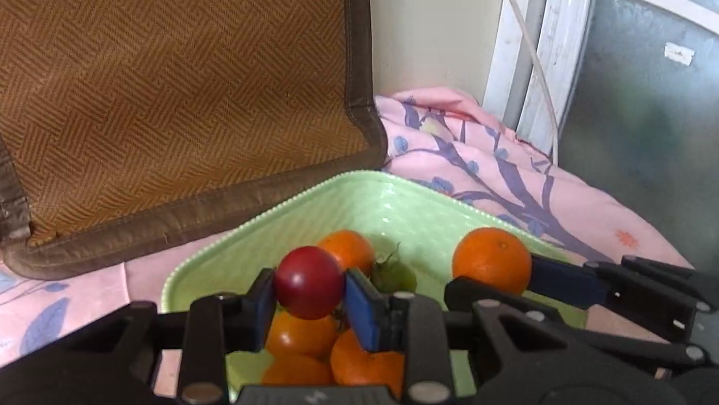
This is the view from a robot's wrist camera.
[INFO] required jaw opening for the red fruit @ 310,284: 2.6 centimeters
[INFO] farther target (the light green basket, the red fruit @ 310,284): the light green basket
